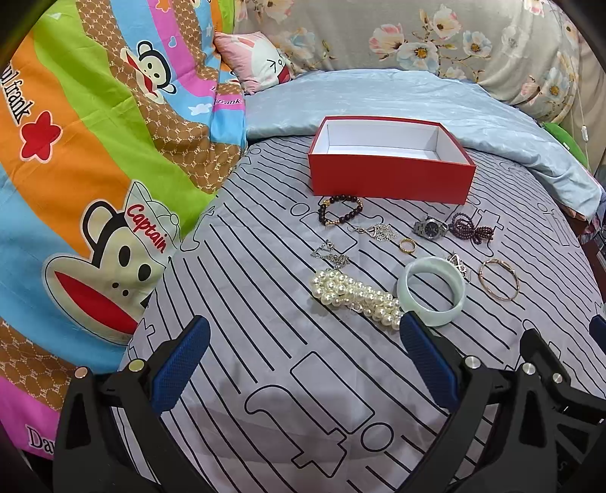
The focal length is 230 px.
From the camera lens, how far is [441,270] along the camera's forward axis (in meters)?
0.211

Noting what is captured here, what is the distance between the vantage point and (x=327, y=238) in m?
0.273

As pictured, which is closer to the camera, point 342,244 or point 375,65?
point 342,244

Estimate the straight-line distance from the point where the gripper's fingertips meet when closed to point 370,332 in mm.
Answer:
95

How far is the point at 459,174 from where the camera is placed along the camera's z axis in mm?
245

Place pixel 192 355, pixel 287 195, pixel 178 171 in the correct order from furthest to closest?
pixel 178 171, pixel 287 195, pixel 192 355

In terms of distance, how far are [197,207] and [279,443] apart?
0.383 metres

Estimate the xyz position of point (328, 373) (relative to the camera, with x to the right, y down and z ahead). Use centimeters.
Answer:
(2.1, 10.4, 17.1)

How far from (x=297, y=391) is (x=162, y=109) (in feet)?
1.746

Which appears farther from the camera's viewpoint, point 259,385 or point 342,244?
point 342,244

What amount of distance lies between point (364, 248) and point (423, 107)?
1.789 ft

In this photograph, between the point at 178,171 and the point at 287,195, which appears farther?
the point at 178,171

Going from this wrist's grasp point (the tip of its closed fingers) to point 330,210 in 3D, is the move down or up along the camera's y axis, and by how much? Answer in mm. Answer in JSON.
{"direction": "up", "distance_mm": 83}

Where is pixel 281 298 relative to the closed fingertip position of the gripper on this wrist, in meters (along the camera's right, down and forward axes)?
(-0.021, 0.017, 0.097)

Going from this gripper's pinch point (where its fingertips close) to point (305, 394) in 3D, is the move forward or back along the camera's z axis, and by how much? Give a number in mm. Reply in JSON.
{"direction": "forward", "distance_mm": 30}

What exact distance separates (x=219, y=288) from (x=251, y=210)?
12.8 cm

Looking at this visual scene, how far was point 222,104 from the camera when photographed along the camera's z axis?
1.812 feet

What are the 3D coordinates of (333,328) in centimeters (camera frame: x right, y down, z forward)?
(2.7, 7.3, 19.9)

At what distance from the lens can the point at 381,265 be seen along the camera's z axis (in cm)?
23.7

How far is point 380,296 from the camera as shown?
0.626 feet

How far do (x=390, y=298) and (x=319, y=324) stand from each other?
0.222 feet

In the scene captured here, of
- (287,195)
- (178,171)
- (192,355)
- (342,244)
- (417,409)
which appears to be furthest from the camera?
(178,171)

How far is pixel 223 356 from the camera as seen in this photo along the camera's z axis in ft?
0.626

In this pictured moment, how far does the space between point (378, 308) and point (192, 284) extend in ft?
0.668

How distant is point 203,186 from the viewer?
18.15 inches

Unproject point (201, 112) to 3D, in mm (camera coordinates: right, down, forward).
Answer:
(-250, -328, 465)

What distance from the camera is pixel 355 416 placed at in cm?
14.2
